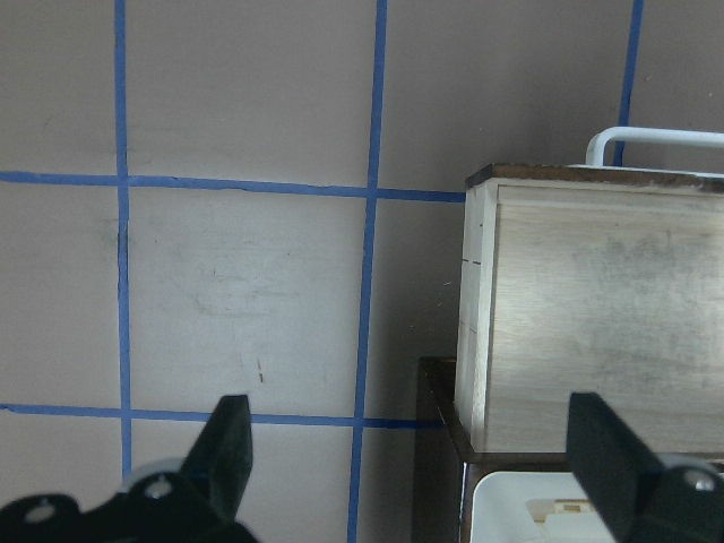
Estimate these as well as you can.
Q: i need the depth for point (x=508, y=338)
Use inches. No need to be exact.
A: 16
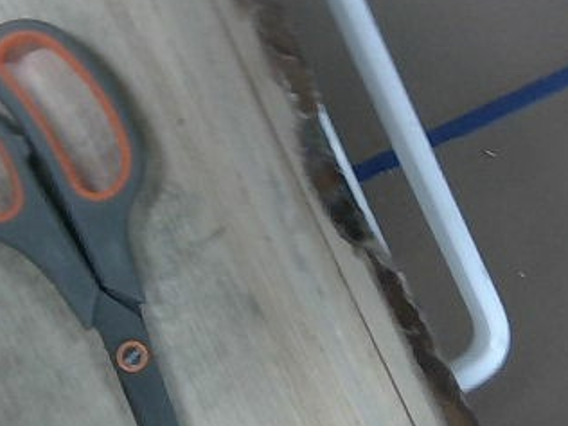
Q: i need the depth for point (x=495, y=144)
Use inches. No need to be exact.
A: 17
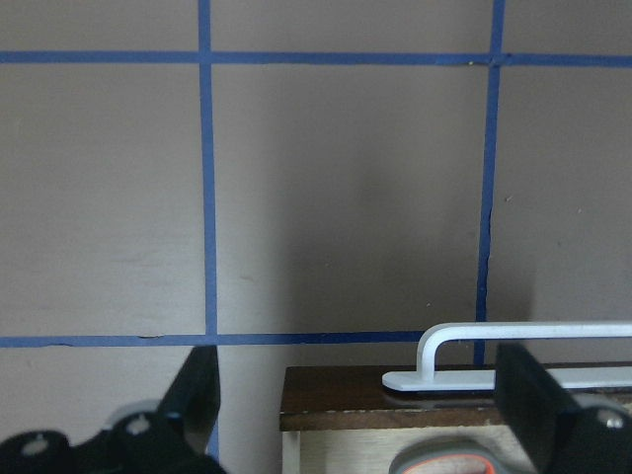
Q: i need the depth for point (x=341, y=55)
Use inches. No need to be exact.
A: 15
